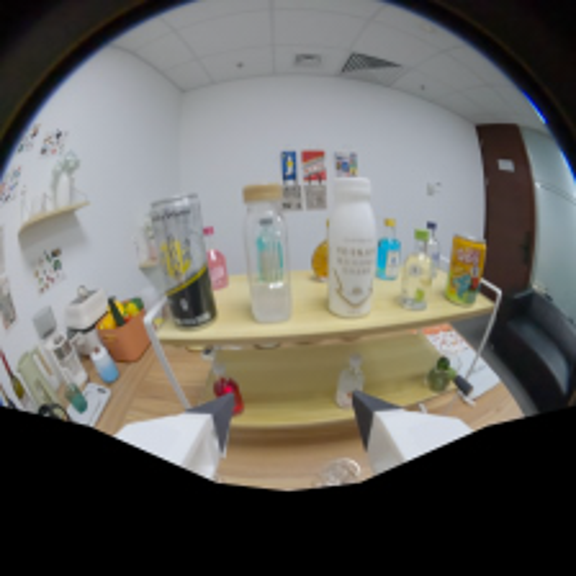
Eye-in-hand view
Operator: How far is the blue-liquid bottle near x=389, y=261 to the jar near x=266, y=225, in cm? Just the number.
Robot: 21.6
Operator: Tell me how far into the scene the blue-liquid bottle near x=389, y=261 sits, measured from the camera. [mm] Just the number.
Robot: 325
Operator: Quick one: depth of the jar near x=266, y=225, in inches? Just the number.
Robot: 8.1
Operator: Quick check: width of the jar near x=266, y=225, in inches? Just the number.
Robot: 1.5
